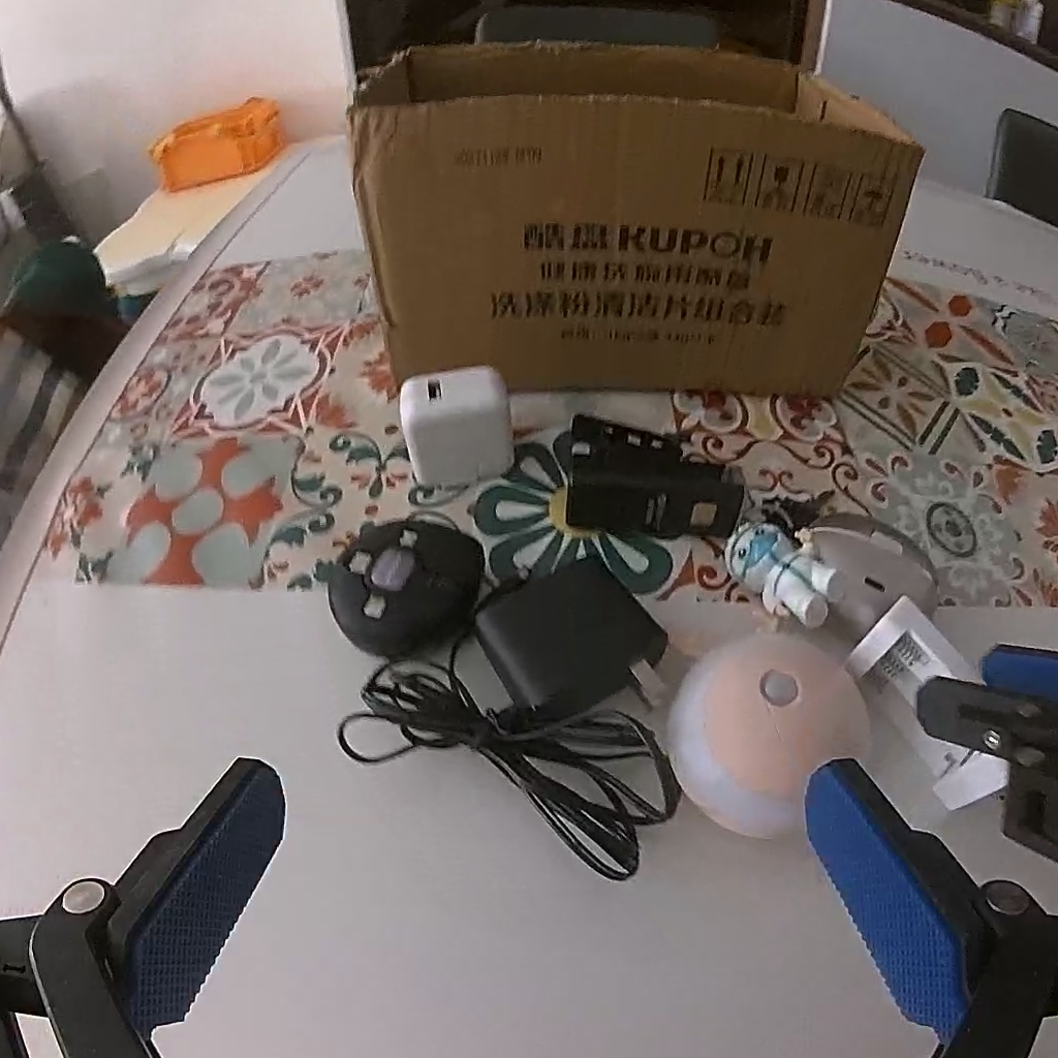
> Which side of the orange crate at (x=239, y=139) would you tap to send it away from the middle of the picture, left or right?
right
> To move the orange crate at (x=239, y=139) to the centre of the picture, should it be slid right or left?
right
